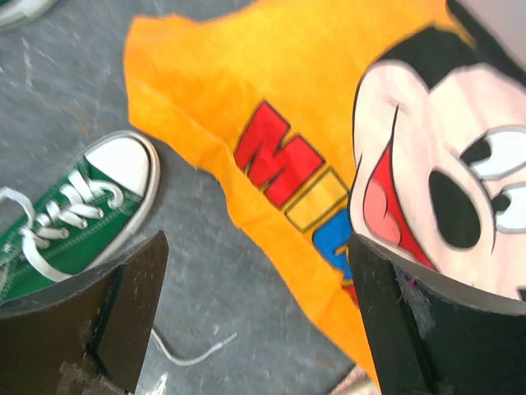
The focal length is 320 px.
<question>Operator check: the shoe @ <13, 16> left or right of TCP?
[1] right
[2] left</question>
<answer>[2]</answer>
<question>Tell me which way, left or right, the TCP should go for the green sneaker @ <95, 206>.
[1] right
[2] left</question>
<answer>[2]</answer>
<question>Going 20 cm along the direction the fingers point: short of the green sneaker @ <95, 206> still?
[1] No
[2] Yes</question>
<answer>[1]</answer>
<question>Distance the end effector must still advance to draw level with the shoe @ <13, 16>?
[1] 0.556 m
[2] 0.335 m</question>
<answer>[2]</answer>
